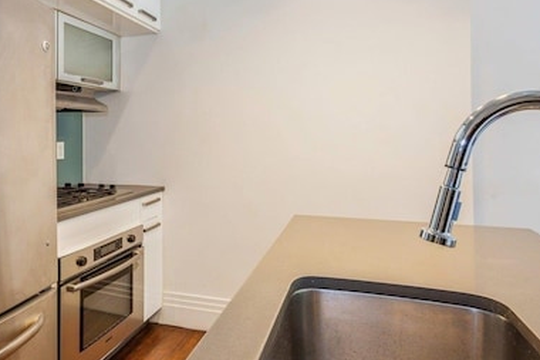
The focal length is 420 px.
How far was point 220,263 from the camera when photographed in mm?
2675

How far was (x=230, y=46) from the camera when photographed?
253cm

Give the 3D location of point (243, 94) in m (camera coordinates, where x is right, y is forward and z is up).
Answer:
(-0.17, 2.55, 0.53)

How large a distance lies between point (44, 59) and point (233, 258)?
171 cm

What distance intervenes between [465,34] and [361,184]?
942 millimetres

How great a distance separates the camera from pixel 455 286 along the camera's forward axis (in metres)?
0.99

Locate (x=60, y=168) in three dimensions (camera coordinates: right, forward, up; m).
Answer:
(-1.31, 2.44, 0.07)

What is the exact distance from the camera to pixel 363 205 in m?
2.50

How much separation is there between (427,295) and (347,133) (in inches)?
62.8

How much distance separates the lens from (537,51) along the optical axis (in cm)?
249

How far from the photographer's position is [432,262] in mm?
1172

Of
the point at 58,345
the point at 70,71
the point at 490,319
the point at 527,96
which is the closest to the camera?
the point at 527,96

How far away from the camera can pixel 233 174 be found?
2607 mm

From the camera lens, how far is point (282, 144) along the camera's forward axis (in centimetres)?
254

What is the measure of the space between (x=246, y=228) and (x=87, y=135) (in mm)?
1243

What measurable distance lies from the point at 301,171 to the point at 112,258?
1.17 metres

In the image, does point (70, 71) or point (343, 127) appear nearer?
point (70, 71)

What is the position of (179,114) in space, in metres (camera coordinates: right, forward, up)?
(-0.59, 2.61, 0.42)

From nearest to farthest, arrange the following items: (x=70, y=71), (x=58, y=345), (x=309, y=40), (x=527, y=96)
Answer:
(x=527, y=96) < (x=58, y=345) < (x=70, y=71) < (x=309, y=40)

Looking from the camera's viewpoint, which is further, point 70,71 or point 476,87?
point 476,87

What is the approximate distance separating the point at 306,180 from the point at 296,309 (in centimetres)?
162

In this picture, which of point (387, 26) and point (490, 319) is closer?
point (490, 319)

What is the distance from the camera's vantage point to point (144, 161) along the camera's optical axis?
2671 mm
